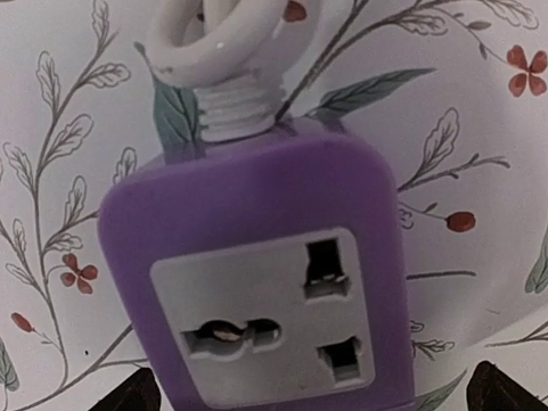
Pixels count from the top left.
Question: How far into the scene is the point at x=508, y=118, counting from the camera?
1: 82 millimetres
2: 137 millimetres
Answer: 1

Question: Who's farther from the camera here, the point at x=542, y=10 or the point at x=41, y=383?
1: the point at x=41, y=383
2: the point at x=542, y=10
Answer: 1

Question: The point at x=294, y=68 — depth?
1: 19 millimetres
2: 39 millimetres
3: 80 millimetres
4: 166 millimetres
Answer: 3

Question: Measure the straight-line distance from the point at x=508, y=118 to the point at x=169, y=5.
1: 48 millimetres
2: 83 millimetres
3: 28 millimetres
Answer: 2

